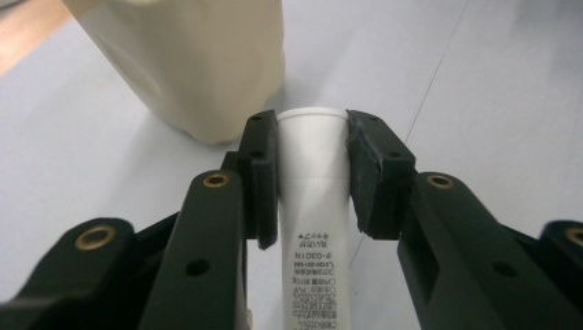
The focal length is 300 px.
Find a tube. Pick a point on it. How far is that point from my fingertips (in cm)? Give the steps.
Where the fingertips would meet: pixel (304, 152), depth ≈ 10.8 cm
Tube: pixel (314, 206), depth ≈ 8.4 cm
Forward = object depth - fingertip depth = 8.4 - 10.8 = -2.4 cm
Right of the fingertips ≈ 0.2 cm
Down from the fingertips ≈ 1.6 cm
Distance = √(forward² + right² + down²) = √((-2.4)² + 0.2² + 1.6²) = 2.9 cm
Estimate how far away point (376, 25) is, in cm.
24.4
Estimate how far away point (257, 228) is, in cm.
8.5
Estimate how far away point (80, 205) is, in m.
0.185
